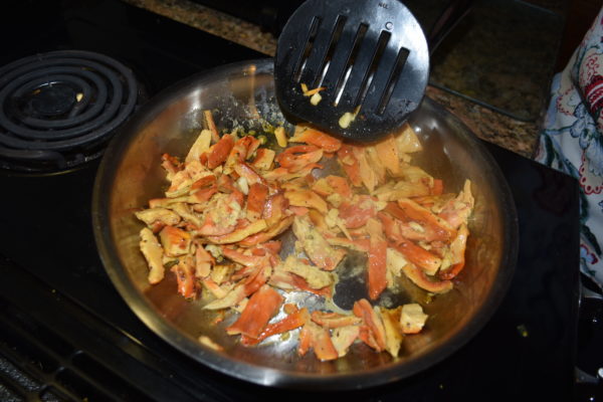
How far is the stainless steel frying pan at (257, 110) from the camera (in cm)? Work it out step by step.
Opposite edges: (91, 224), (517, 224)
True size ≈ 29.9 cm
Size in the image = 517 - 91 = 426 px
Focal length ≈ 480 px
Depth = focal length · true size / size in the image = 480 · 29.9 / 426 = 33.7 cm
